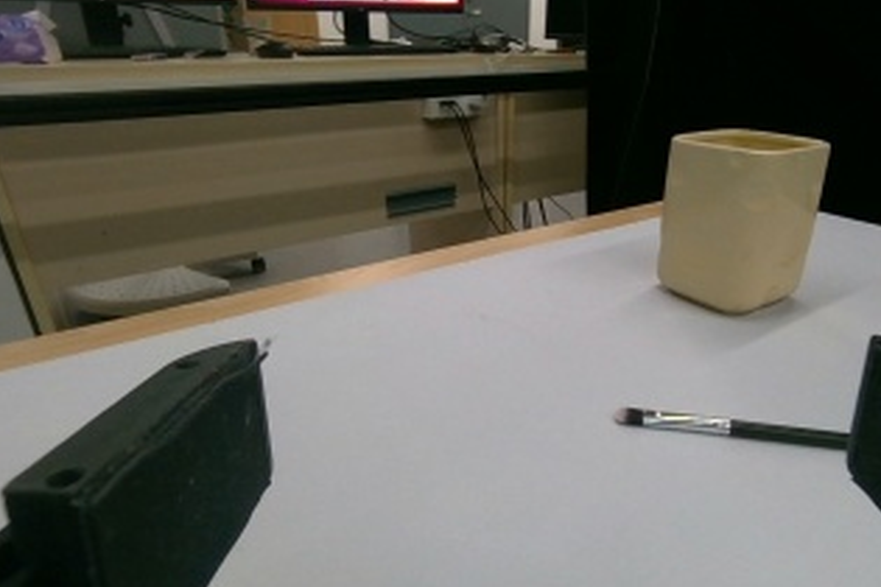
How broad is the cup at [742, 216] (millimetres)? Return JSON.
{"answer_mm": 100}

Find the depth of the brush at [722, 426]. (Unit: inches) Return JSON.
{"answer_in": 11.6}

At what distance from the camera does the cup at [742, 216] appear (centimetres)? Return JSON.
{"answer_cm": 38.2}

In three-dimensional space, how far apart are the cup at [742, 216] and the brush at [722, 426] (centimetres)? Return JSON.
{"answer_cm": 15.3}

